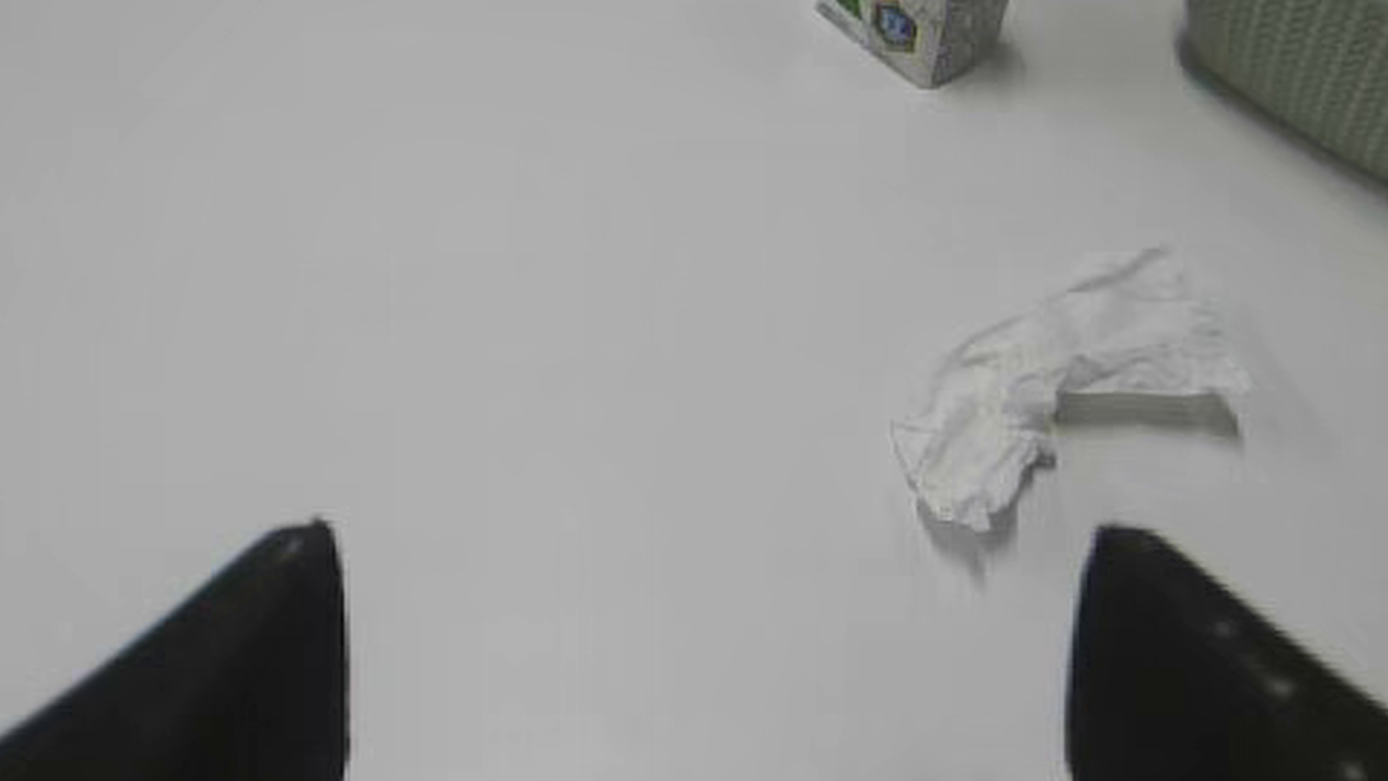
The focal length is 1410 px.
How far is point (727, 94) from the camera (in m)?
0.53
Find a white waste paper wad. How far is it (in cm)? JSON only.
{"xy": [1126, 328], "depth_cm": 43.1}
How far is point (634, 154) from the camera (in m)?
0.51
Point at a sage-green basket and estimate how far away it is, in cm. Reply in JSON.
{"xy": [1377, 1], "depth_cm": 44.8}
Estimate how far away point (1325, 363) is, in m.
0.45
